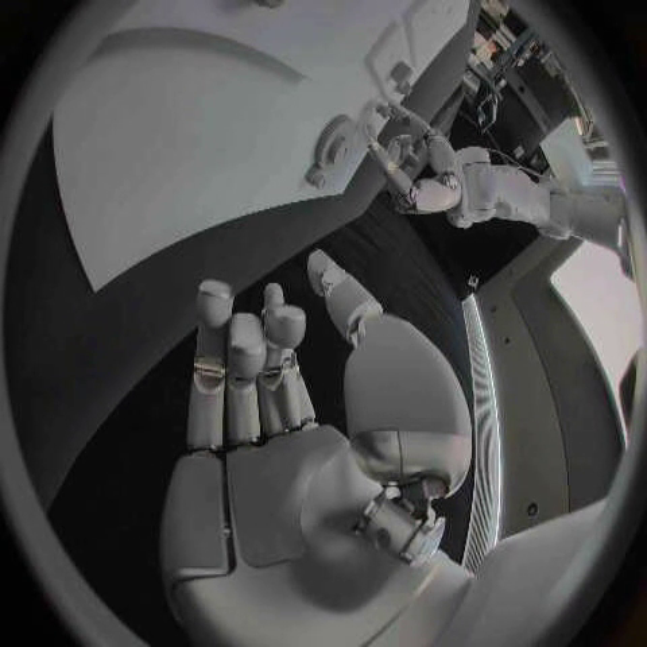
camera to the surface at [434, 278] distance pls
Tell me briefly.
The depth of the surface at [434, 278] is 207.7 centimetres.

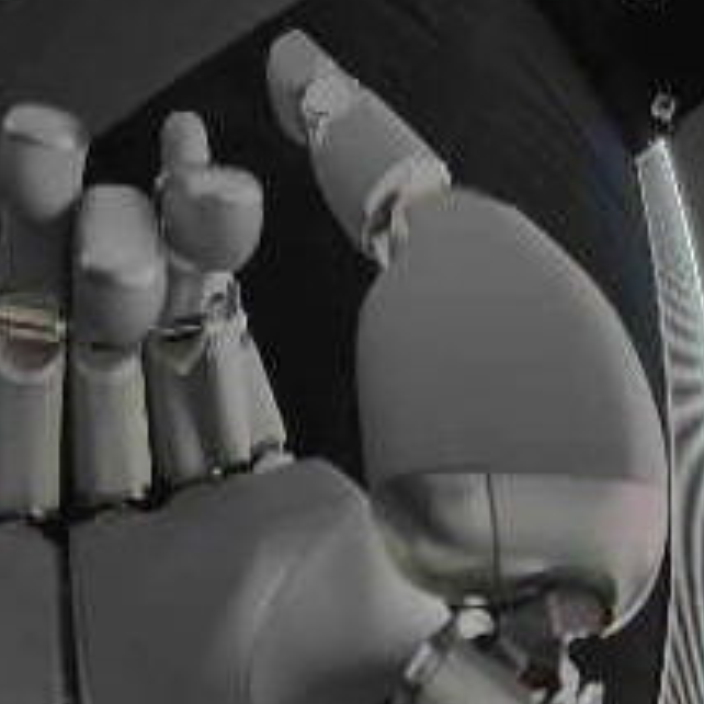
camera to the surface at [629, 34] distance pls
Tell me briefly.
The depth of the surface at [629, 34] is 214.5 centimetres.

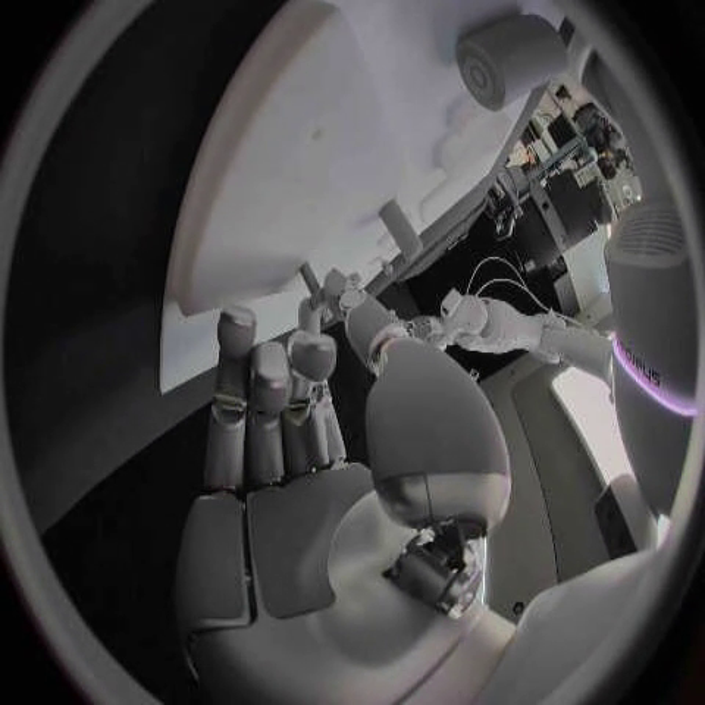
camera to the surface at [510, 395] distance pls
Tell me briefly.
The depth of the surface at [510, 395] is 209.0 centimetres.

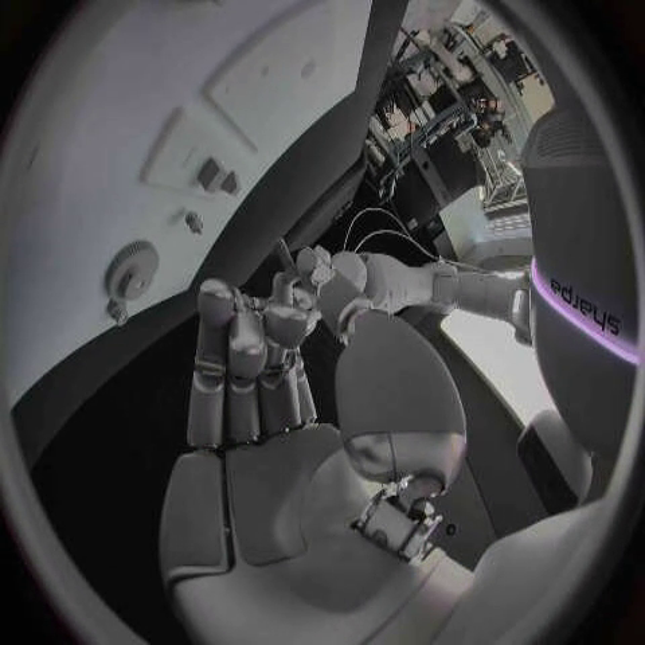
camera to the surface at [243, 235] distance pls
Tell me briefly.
The depth of the surface at [243, 235] is 35.8 centimetres.

